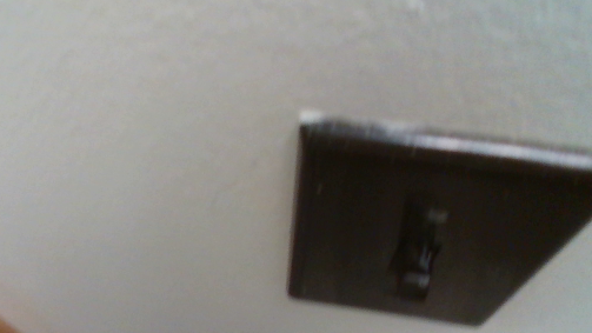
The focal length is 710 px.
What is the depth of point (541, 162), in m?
0.133
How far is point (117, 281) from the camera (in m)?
0.262
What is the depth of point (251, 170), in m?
0.161
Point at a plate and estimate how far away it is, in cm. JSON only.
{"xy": [348, 222], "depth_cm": 16.7}
